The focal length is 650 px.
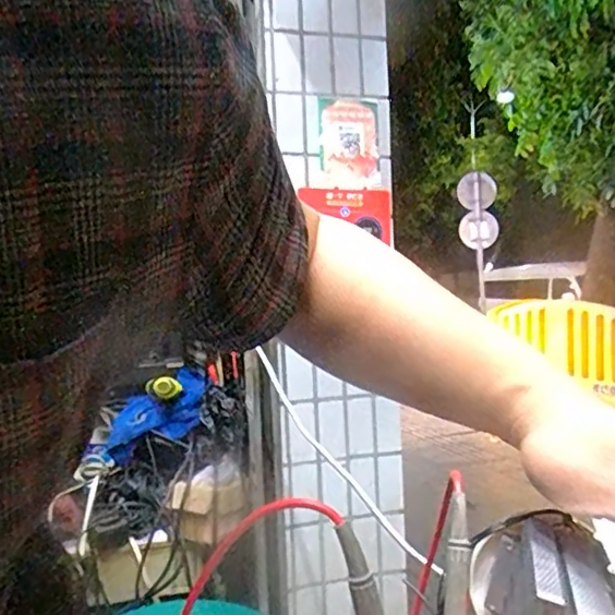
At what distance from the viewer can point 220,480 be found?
1.085 metres

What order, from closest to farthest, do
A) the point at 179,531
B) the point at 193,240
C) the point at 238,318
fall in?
the point at 193,240 → the point at 238,318 → the point at 179,531

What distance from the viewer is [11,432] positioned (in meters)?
0.320

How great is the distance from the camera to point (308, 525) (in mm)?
1104

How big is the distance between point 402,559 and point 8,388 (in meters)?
0.945

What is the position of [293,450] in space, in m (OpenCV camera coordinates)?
(-0.022, 0.235, 1.060)

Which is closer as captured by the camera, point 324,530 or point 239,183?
point 239,183

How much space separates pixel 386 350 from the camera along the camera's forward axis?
40.1cm

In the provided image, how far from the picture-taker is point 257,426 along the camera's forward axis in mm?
1064

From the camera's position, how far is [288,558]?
1.083 m

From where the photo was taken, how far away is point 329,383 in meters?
1.075

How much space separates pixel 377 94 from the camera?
1117 millimetres

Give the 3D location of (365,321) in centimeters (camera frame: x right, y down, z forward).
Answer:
(3.7, 0.9, 41.3)

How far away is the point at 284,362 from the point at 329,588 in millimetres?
403

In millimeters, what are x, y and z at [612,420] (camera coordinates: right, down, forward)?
(141, 52, 299)

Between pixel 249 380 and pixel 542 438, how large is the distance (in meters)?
0.781

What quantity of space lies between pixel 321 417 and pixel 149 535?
343mm

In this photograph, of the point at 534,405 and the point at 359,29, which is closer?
the point at 534,405

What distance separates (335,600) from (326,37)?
3.156 ft

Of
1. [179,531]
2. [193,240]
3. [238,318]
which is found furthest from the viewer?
[179,531]

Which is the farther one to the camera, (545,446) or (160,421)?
(160,421)

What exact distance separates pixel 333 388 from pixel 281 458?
0.142 m

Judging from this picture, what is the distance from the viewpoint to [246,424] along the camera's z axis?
1076mm
